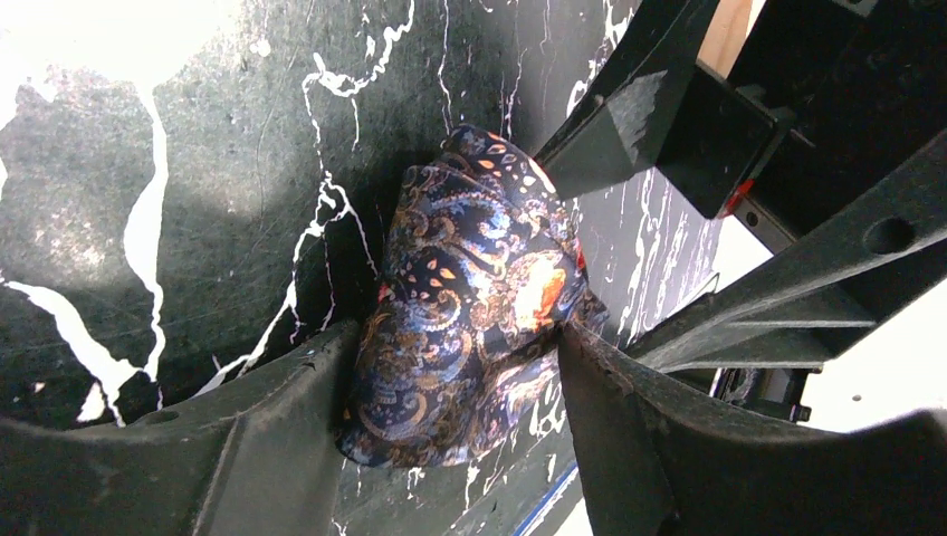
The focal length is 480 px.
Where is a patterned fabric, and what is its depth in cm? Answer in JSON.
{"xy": [485, 279], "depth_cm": 12.0}
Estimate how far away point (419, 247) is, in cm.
12.3
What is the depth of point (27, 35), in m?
0.076
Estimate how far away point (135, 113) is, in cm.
9.0
